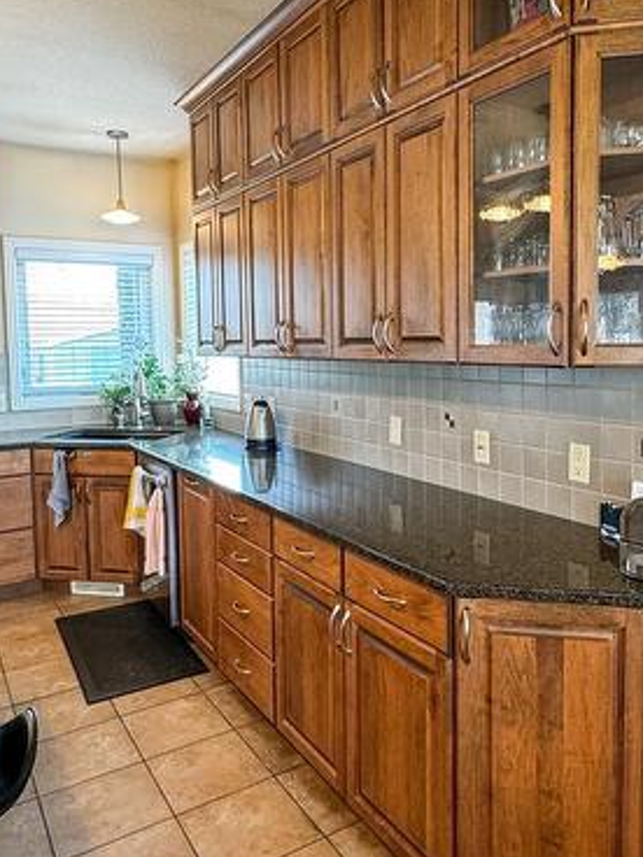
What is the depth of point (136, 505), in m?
3.588
